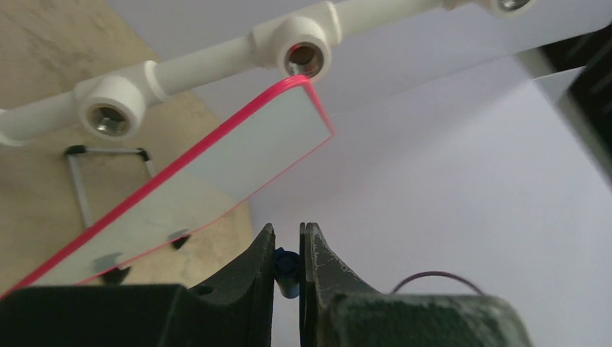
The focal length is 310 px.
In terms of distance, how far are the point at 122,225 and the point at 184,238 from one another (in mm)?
319

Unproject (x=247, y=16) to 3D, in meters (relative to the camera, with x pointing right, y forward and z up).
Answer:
(-0.130, 0.628, 0.324)

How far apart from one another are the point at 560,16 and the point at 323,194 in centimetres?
83.1

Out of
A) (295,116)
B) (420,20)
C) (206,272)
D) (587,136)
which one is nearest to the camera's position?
(295,116)

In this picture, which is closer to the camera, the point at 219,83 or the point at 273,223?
the point at 219,83

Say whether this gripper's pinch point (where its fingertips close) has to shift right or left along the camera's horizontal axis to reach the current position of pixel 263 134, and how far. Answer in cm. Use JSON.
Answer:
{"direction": "left", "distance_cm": 2.9}

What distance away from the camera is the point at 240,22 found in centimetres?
63.3

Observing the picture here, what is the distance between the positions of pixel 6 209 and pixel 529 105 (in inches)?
43.71

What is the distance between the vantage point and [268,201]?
97.7 centimetres

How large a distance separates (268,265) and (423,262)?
80.1 cm

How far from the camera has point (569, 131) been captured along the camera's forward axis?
829 mm

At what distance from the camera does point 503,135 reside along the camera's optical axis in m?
0.87

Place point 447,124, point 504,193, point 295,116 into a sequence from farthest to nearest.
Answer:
point 447,124 → point 504,193 → point 295,116

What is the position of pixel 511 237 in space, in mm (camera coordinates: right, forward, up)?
(507, 776, -154)

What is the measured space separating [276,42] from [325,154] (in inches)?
30.45

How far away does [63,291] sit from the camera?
34 millimetres

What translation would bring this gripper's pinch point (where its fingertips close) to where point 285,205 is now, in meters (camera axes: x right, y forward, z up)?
(-0.070, 0.808, -0.066)

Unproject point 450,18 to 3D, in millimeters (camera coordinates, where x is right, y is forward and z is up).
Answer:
(350, 768, 394)

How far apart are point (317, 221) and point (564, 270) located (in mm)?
616

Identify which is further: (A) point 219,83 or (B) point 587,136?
(B) point 587,136

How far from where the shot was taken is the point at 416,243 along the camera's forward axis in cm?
82.8

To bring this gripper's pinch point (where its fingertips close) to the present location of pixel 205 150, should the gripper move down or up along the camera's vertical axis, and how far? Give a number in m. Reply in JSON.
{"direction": "up", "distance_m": 0.040}

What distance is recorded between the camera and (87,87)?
0.748ft

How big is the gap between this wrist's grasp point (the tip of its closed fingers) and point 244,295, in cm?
7.9

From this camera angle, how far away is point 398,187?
2.922 feet

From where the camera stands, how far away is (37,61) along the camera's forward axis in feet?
1.18

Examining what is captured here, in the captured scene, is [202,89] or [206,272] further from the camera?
[202,89]
